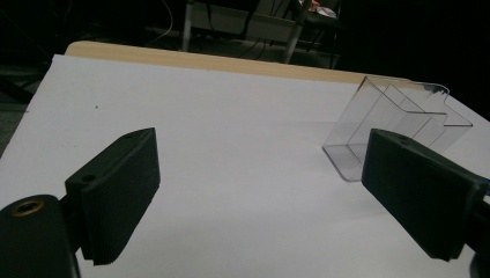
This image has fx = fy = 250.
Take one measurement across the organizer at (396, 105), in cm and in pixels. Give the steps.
Physical size ~ 15.1 cm
Edge pixels: (325, 141), (445, 100)
Size in pixels = sqrt((445 - 325)**2 + (141 - 100)**2) = 127 px
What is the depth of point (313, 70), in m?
0.55
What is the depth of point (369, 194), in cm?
28.0
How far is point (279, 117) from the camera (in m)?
0.35
